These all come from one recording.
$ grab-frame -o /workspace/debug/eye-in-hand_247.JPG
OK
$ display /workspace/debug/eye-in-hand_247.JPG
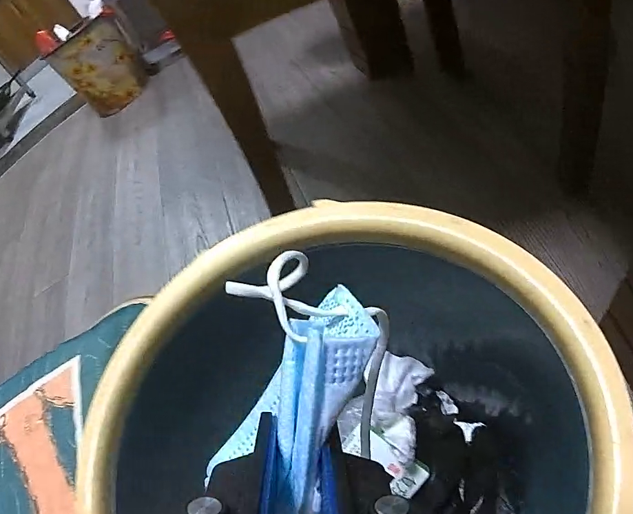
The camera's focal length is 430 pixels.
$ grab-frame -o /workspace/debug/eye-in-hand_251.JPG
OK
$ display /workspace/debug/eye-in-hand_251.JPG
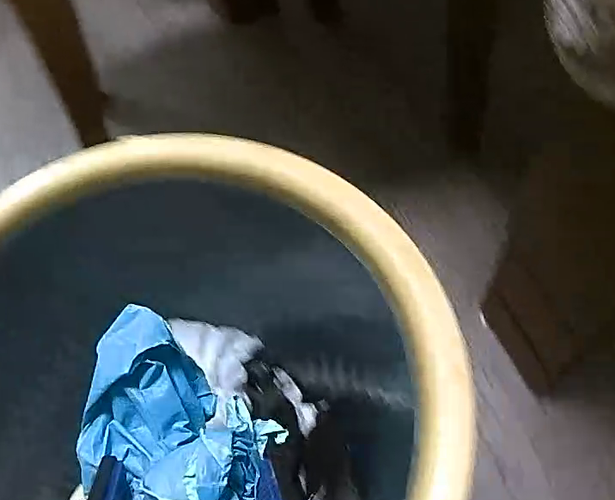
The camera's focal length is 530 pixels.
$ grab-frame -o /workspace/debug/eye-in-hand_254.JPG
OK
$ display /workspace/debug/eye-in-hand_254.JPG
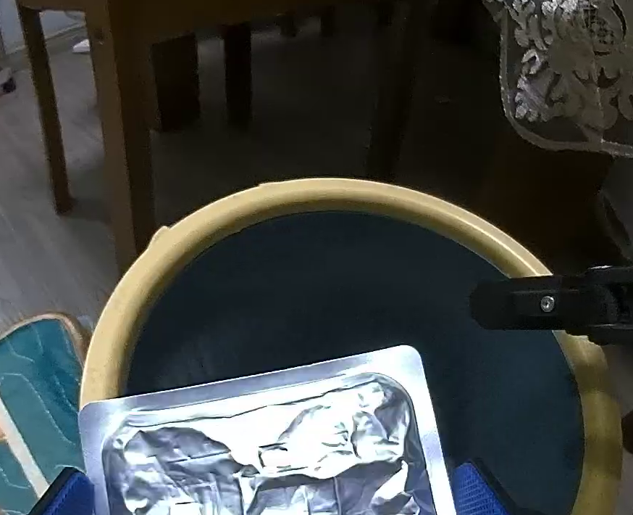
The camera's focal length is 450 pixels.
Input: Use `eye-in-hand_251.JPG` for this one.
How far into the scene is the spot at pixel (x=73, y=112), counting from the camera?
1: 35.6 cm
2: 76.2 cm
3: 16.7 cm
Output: 1
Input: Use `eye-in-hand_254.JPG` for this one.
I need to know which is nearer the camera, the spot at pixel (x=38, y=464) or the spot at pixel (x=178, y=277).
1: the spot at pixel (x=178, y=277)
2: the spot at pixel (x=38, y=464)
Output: 2
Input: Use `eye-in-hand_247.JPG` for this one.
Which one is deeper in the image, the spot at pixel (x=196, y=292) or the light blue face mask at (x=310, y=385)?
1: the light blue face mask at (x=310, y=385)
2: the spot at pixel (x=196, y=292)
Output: 2
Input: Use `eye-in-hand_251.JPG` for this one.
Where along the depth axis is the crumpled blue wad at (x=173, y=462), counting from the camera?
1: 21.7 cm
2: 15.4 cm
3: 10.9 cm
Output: 3
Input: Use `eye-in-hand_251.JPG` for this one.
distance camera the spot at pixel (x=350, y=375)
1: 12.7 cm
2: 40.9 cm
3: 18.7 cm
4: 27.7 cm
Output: 4
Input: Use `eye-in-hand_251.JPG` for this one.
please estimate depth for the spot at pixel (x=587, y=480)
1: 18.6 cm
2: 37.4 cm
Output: 2
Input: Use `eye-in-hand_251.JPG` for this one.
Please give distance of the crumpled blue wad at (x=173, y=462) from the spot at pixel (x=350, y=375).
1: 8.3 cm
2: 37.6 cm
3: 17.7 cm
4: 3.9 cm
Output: 3
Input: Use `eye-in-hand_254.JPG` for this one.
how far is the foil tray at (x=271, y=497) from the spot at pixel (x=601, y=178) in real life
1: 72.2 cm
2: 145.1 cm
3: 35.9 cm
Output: 3
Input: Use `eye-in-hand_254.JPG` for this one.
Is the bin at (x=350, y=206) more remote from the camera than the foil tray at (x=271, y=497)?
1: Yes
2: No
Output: 1
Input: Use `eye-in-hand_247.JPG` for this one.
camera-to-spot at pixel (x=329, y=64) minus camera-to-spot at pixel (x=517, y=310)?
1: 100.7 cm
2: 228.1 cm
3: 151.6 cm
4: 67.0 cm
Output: 4
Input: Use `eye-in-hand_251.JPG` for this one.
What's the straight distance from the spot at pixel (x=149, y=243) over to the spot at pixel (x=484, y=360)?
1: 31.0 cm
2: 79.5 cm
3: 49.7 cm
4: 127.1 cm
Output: 1
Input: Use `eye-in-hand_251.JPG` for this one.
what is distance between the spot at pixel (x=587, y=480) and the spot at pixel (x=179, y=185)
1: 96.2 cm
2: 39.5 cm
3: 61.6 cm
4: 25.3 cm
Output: 2
